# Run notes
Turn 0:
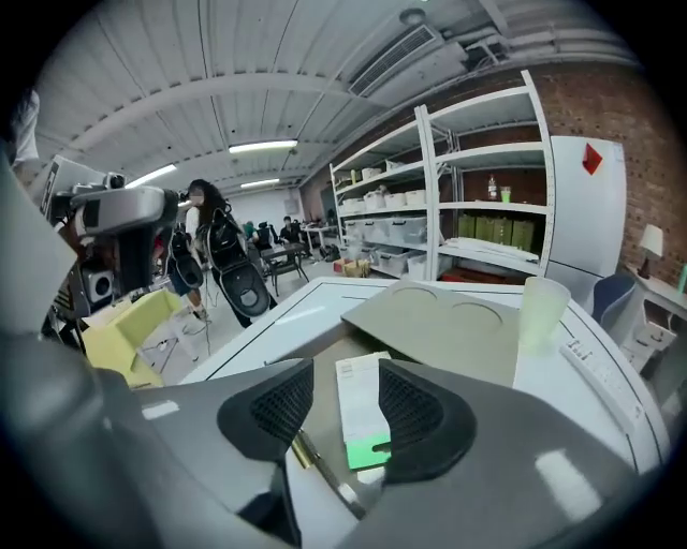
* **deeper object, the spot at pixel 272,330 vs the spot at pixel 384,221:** the spot at pixel 384,221
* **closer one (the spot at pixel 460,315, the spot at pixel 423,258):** the spot at pixel 460,315
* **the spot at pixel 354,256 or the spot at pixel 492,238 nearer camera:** the spot at pixel 492,238
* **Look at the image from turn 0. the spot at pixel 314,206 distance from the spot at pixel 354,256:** 3.4 meters
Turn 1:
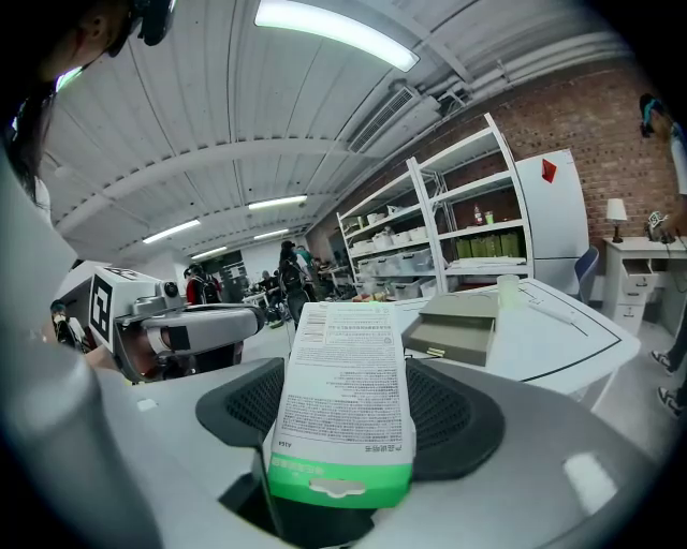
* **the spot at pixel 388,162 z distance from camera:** 2.5 meters
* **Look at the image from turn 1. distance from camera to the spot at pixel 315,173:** 2.8 meters
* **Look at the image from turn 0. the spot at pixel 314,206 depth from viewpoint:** 5.2 meters
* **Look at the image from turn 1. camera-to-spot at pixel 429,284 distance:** 2.1 meters
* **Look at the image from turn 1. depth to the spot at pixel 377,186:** 3.0 meters
